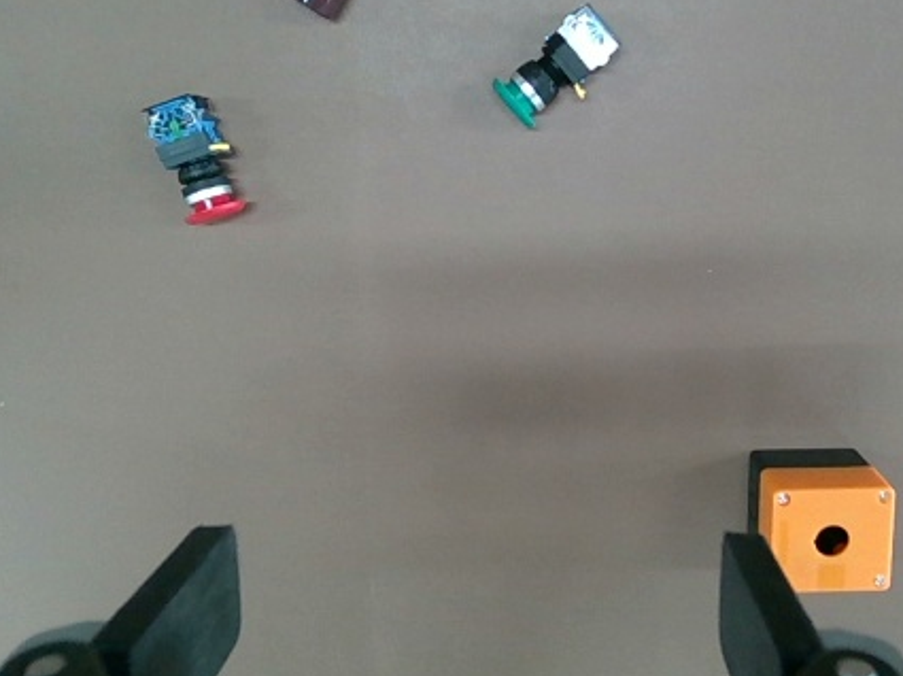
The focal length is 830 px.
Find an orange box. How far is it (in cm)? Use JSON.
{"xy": [825, 517], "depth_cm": 51.3}
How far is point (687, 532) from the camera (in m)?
0.581
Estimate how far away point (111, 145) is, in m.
0.542
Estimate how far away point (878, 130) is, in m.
0.531
